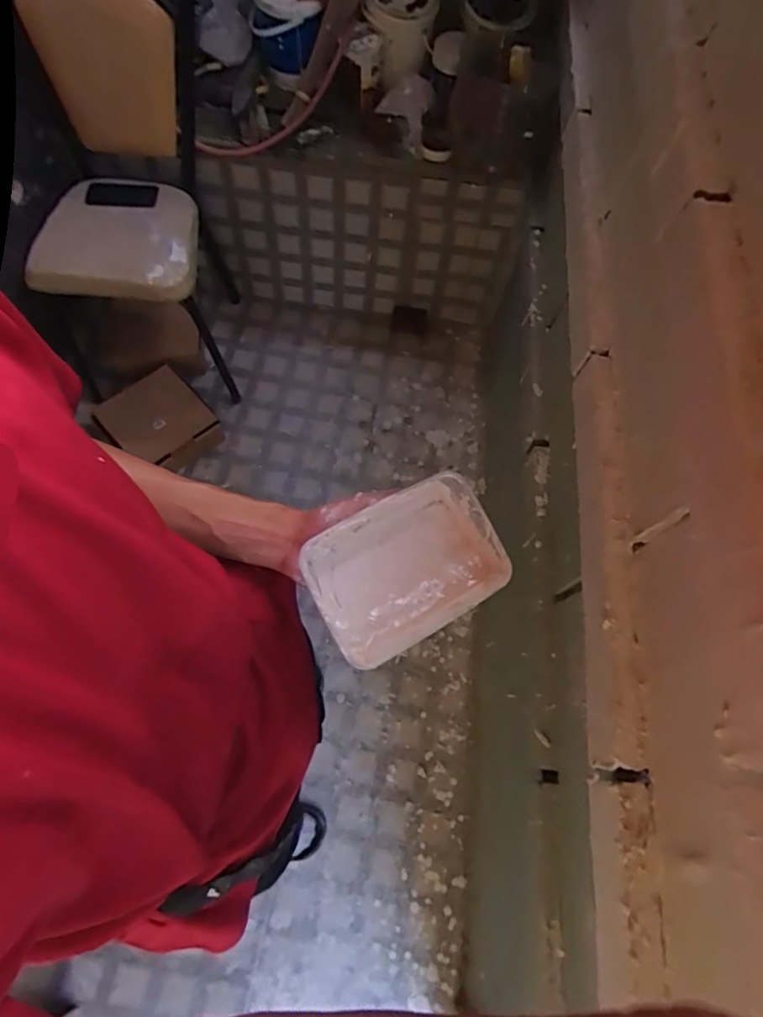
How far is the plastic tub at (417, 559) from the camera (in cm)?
50.1
